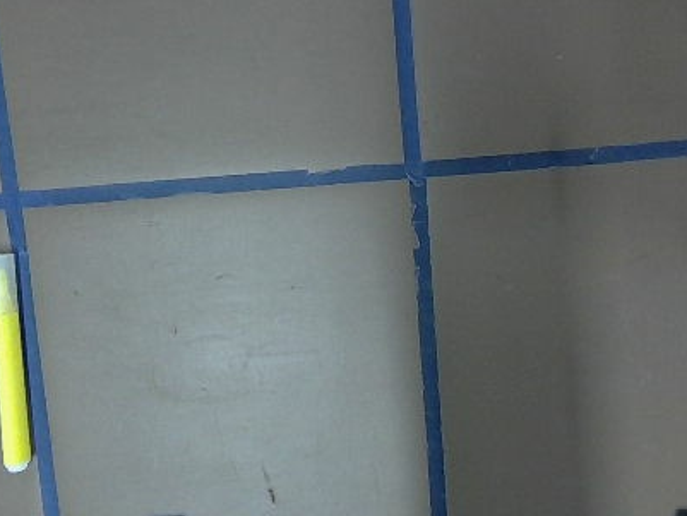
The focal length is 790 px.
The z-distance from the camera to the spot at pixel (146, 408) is 49 centimetres.
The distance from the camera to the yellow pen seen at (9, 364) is 48 centimetres.
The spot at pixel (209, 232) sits 48 centimetres from the camera.
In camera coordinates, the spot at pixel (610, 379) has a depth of 48 centimetres.
